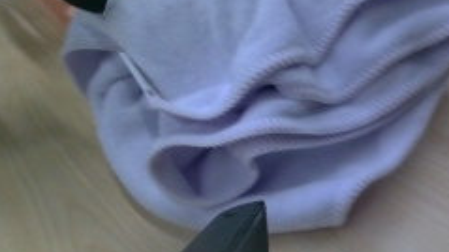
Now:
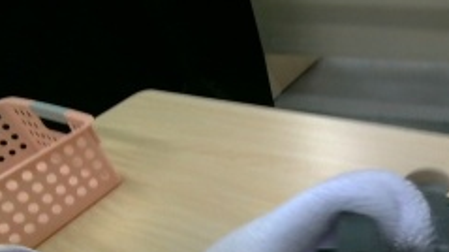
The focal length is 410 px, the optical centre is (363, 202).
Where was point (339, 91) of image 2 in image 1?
out of view
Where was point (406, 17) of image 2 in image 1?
out of view
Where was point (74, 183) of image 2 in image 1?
out of view
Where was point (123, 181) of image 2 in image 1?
out of view
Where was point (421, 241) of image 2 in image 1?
moved
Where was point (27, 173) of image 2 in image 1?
out of view
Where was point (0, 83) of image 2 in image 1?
out of view
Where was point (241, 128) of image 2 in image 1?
out of view
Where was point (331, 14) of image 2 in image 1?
out of view
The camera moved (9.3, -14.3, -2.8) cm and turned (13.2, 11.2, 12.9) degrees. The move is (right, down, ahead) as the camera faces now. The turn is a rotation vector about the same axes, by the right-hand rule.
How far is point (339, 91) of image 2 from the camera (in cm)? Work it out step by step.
In image 1: out of view, so can't triangulate
Depth by eye ≈ 194.7 cm
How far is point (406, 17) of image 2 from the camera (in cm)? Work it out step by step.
In image 1: out of view, so can't triangulate
Depth by eye ≈ 142.1 cm
